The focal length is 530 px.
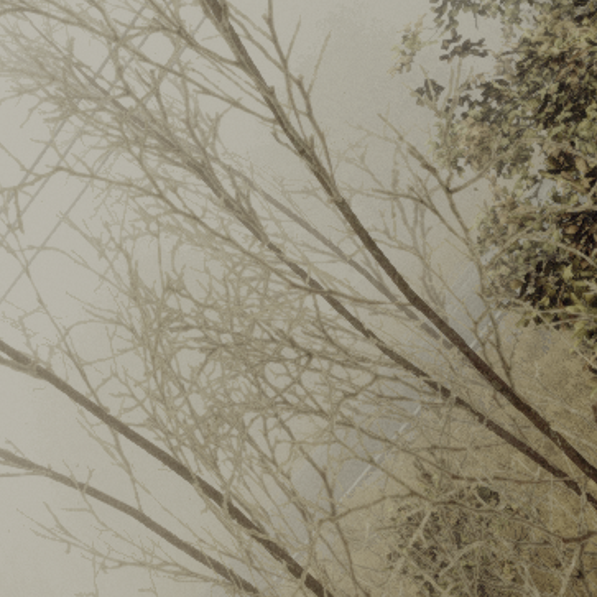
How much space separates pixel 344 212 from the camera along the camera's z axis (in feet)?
13.6

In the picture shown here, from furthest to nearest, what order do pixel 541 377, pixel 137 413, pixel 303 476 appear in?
pixel 137 413 → pixel 303 476 → pixel 541 377

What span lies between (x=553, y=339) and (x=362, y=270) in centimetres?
541

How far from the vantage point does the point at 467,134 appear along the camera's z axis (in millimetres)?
6432

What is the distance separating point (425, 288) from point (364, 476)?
8.81 m

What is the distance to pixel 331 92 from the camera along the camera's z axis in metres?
31.8

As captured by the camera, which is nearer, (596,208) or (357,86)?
(596,208)

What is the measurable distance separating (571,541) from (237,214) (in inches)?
150

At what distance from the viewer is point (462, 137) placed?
21.3 ft

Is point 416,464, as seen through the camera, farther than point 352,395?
Yes

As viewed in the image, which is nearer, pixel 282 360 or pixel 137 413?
pixel 282 360

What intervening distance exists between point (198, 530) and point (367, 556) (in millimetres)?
30099

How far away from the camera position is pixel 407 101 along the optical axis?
111ft

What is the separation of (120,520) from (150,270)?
22.3 meters

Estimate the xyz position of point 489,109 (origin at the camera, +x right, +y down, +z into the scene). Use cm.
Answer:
(242, -249, 701)

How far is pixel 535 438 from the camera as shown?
10.4m

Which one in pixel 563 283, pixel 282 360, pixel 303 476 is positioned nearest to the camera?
pixel 282 360

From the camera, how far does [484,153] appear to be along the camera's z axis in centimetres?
676
